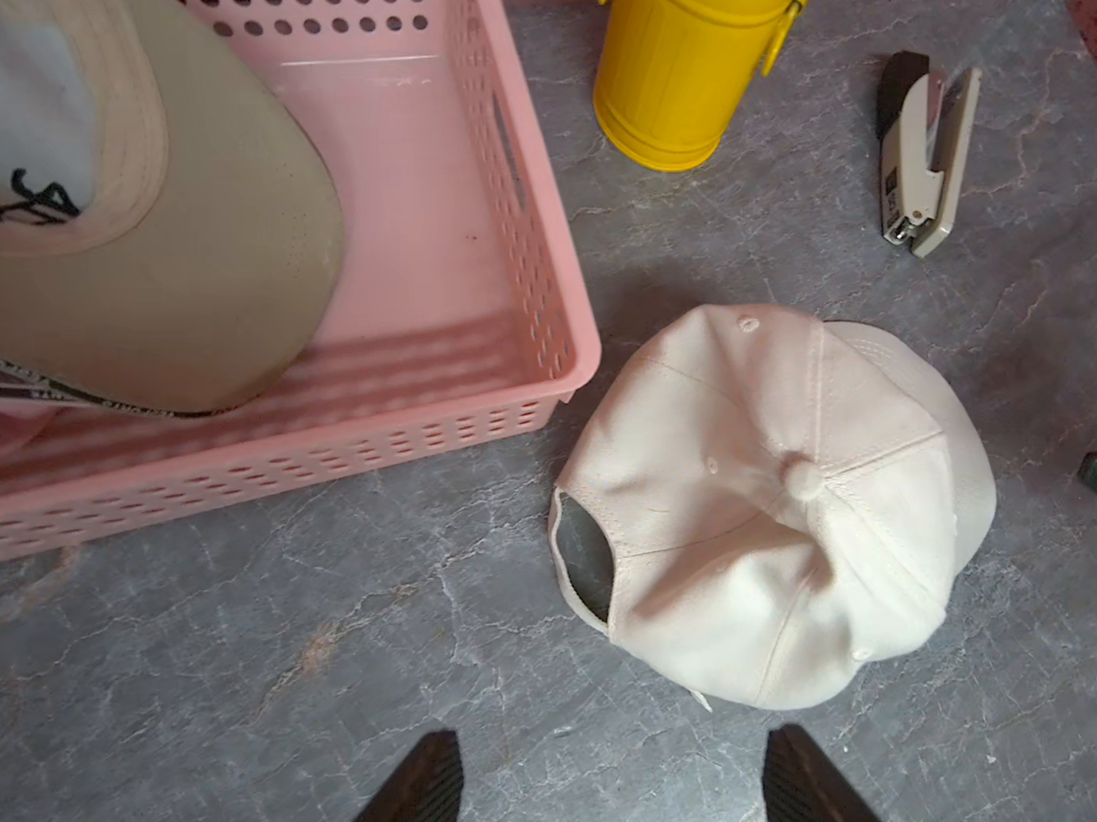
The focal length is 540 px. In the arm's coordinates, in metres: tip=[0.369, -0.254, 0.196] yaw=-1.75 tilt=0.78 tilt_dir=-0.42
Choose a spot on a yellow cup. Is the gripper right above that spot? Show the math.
Yellow cup: at (695, 31)
Going straight down, the gripper lands at: (530, 666)
Error right in the image ≈ 0.064 m
Error up in the image ≈ 0.288 m
Image right, in the arm's axes = (cos(yaw), sin(yaw)) = (cos(-1.75), sin(-1.75)) = (-0.178, -0.984)
Image up, in the arm's axes = (-sin(yaw), cos(yaw)) = (0.984, -0.178)
Move = error right · image right + error up · image up = 0.064 · (-0.178, -0.984) + 0.288 · (0.984, -0.178) = (0.272, -0.114) m
Goal = tip + move = (0.369, -0.254) + (0.272, -0.114) = (0.641, -0.368) m
Distance to move = √(0.272² + (-0.114)²) = 0.295 m
Lined up (within 0.02 m)? 0.295 ≥ 0.02, so no
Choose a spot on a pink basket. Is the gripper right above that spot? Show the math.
Pink basket: at (441, 362)
Going straight down, the gripper lands at: (530, 666)
Error right in the image ≈ -0.054 m
Error up in the image ≈ 0.147 m
Image right, in the arm's axes = (cos(yaw), sin(yaw)) = (cos(-1.75), sin(-1.75)) = (-0.178, -0.984)
Image up, in the arm's axes = (-sin(yaw), cos(yaw)) = (0.984, -0.178)
Move = error right · image right + error up · image up = -0.054 · (-0.178, -0.984) + 0.147 · (0.984, -0.178) = (0.154, 0.027) m
Goal = tip + move = (0.369, -0.254) + (0.154, 0.027) = (0.523, -0.227) m
Distance to move = √(0.154² + 0.027²) = 0.156 m
Lined up (within 0.02 m)? 0.156 ≥ 0.02, so no
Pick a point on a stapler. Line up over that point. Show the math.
Stapler: at (917, 193)
Going straight down, the gripper lands at: (530, 666)
Error right in the image ≈ 0.252 m
Error up in the image ≈ 0.283 m
Image right, in the arm's axes = (cos(yaw), sin(yaw)) = (cos(-1.75), sin(-1.75)) = (-0.178, -0.984)
Image up, in the arm's axes = (-sin(yaw), cos(yaw)) = (0.984, -0.178)
Move = error right · image right + error up · image up = 0.252 · (-0.178, -0.984) + 0.283 · (0.984, -0.178) = (0.234, -0.298) m
Goal = tip + move = (0.369, -0.254) + (0.234, -0.298) = (0.603, -0.552) m
Distance to move = √(0.234² + (-0.298)²) = 0.379 m
Lined up before moving (within 0.02 m)? 0.379 ≥ 0.02, so no
